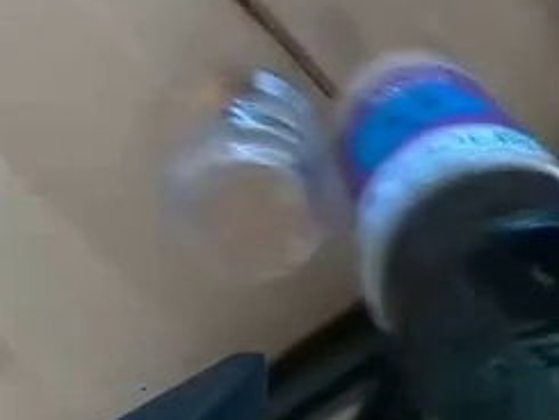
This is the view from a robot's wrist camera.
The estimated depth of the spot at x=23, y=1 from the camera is 20.3 centimetres.
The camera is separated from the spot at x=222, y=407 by 8.9 centimetres.
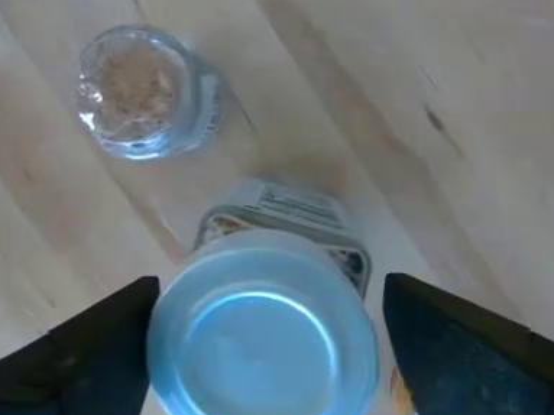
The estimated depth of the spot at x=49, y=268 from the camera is 19.9 centimetres.
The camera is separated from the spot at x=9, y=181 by 19.2 centimetres.
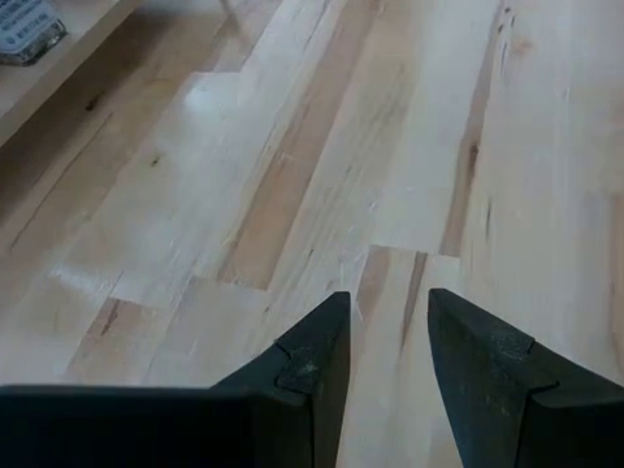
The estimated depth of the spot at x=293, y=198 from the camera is 23.5 centimetres.
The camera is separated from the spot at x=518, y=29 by 26.4 centimetres.
